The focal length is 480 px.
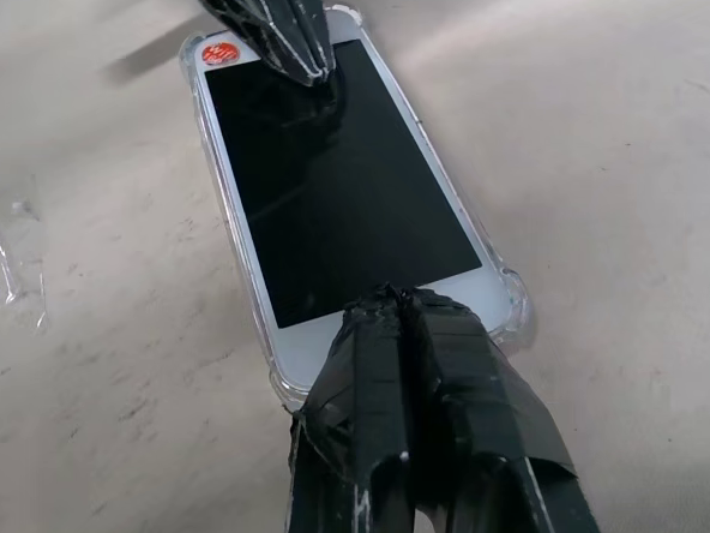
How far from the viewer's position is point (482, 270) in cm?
11.2

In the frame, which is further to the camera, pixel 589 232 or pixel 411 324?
pixel 589 232

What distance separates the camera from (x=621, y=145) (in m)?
0.127

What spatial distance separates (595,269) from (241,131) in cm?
10.1

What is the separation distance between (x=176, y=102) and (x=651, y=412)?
0.151 m

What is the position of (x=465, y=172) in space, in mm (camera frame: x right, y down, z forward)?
(30, -25, 126)

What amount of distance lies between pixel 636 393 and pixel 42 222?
15.6cm

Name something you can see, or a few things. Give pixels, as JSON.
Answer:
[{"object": "clear plastic phone case", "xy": [515, 304]}]

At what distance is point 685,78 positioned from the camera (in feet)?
0.444

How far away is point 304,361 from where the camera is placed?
0.104m

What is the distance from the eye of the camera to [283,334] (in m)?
0.108

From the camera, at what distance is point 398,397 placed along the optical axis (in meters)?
0.060

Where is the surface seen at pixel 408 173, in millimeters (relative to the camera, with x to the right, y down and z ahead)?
(14, -25, 125)

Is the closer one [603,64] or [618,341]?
[618,341]

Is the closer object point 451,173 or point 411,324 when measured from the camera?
point 411,324

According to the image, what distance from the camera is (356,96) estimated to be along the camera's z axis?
0.451 feet

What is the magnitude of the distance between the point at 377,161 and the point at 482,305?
0.048 m

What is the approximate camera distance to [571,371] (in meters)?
0.101
